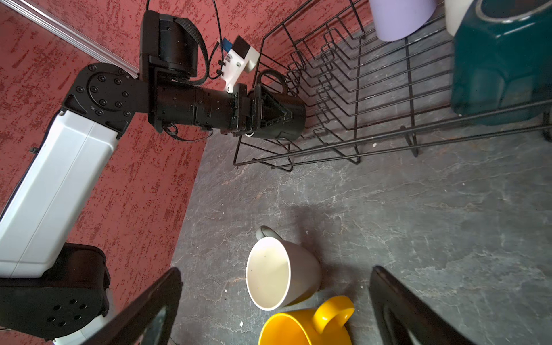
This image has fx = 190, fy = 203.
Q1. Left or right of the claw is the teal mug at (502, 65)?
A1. Right.

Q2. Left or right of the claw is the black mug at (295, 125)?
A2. Right.

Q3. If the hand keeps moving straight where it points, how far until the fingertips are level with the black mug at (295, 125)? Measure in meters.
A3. Close to 0.274 m.

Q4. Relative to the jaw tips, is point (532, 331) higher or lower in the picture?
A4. In the picture, point (532, 331) appears lower than the jaw tips.

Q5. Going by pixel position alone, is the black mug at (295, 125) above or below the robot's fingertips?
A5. In the frame, the black mug at (295, 125) is above the robot's fingertips.

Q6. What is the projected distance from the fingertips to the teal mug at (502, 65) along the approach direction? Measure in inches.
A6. Approx. 4.4 in.

